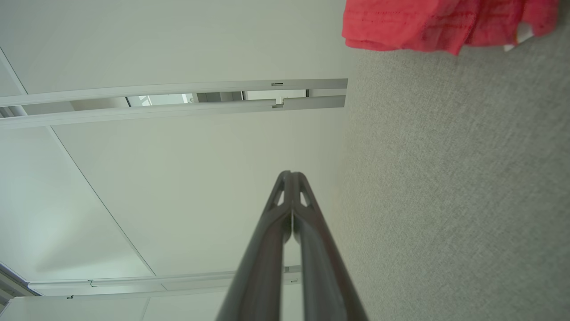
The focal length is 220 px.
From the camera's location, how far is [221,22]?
58.2cm

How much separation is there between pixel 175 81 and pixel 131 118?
0.214m

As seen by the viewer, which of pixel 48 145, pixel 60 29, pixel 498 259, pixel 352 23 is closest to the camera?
pixel 498 259

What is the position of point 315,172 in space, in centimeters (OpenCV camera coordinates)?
(12.7, 5.2, 88.8)

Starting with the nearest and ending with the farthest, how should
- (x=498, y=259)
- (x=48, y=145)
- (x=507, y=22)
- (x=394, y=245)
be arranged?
(x=507, y=22) < (x=498, y=259) < (x=394, y=245) < (x=48, y=145)

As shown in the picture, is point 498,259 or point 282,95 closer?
point 498,259

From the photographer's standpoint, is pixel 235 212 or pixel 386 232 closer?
pixel 386 232

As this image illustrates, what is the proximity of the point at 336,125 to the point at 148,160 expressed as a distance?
703mm

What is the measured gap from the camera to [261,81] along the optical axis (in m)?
0.675

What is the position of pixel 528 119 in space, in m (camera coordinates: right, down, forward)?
(0.127, -0.021, 0.107)

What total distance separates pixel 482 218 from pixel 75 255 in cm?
162.3

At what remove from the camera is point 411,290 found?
8.35 inches

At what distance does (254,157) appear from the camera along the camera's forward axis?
0.836 metres

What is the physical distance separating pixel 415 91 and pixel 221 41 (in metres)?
0.574

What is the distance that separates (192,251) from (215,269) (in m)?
0.202

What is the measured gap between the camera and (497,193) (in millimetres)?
126

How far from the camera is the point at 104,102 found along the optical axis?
0.689 m

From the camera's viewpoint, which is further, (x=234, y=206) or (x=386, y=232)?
(x=234, y=206)

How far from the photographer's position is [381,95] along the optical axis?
0.823ft

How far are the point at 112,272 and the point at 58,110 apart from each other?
967 millimetres

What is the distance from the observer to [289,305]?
109.8cm

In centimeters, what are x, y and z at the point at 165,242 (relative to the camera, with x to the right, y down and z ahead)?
(-58.3, 40.8, 107.0)

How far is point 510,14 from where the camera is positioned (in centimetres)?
9.5
